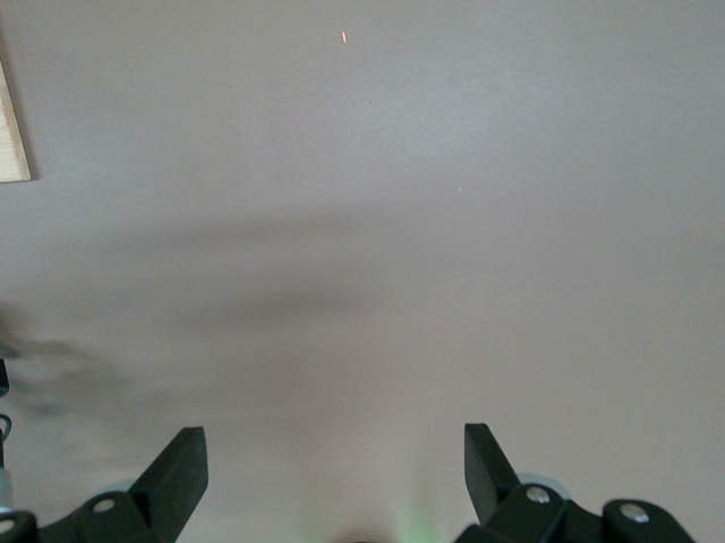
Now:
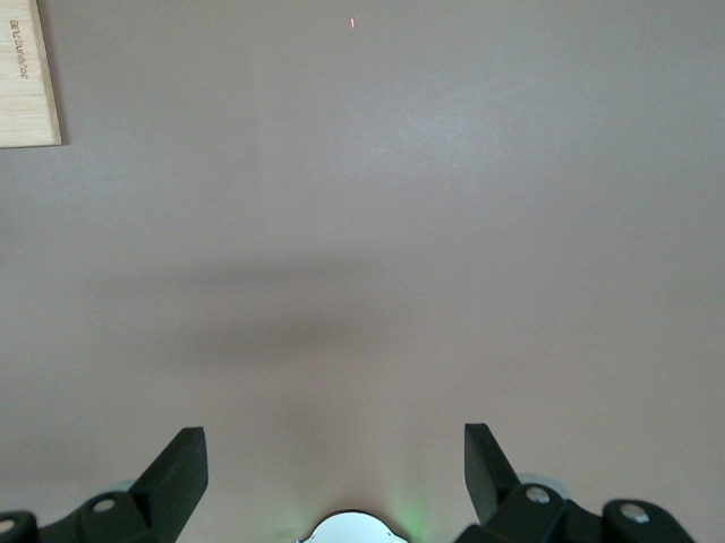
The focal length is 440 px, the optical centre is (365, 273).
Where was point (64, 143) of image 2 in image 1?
[33, 177]
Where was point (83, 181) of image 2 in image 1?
[58, 217]
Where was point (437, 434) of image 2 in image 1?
[445, 462]
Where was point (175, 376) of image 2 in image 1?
[170, 413]
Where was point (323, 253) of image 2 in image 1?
[320, 285]
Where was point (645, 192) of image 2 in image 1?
[662, 210]
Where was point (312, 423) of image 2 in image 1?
[315, 455]
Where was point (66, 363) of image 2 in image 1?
[56, 405]
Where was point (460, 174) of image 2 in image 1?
[464, 197]
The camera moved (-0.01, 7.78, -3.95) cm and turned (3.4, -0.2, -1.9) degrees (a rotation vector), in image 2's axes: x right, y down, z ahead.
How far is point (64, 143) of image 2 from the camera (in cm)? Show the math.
In image 1: (33, 177)
Lens distortion: small
Without the rotation = (33, 177) rotated by (-3.4, 0.2, 1.9) degrees = (42, 194)
Parallax in y = 194 − 143 = 51 px
Pixels from centre = 194 − 273 = -79 px
Depth = (focal length × move down − pixels from centre × move ahead) / parallax = (440 × 7.78 − (-79) × (-3.95)) / 51 = (3423.2 − 312.05) / 51 = 3111.15 / 51 = 61.0 cm
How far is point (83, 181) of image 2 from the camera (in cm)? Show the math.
In image 1: (58, 217)
Lens distortion: small
Without the rotation = (58, 217) rotated by (-3.4, 0.2, 1.9) degrees = (64, 233)
Parallax in y = 233 − 181 = 52 px
Pixels from centre = 233 − 273 = -40 px
Depth = (focal length × move down − pixels from centre × move ahead) / parallax = (440 × 7.78 − (-40) × (-3.95)) / 52 = (3423.2 − 158) / 52 = 3265.2 / 52 = 62.8 cm
